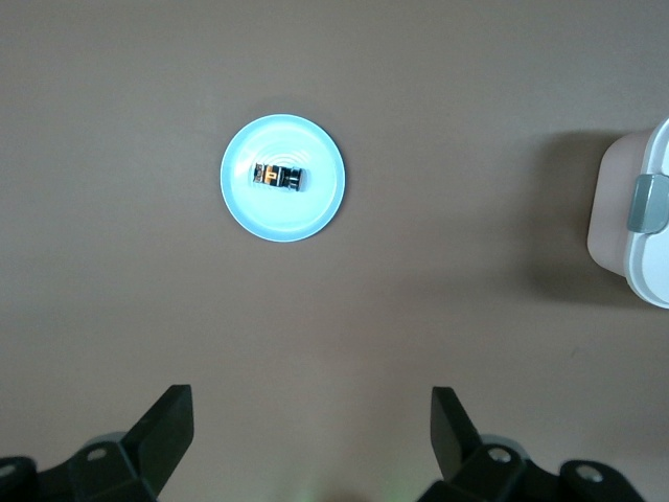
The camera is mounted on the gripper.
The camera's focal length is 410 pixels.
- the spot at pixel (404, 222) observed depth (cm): 61.6
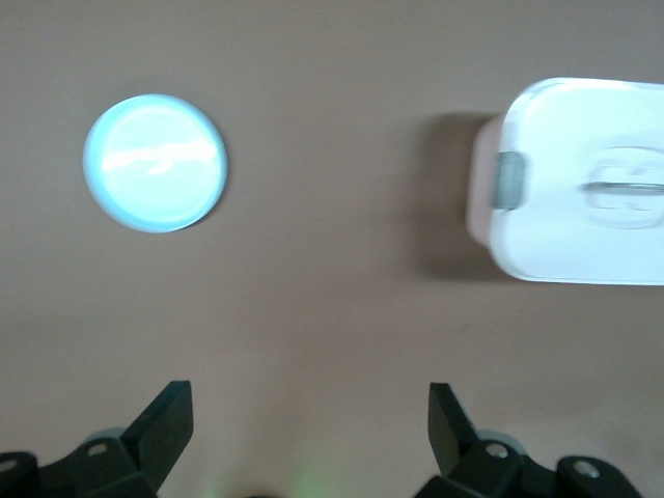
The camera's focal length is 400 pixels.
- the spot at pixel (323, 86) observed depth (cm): 56.9
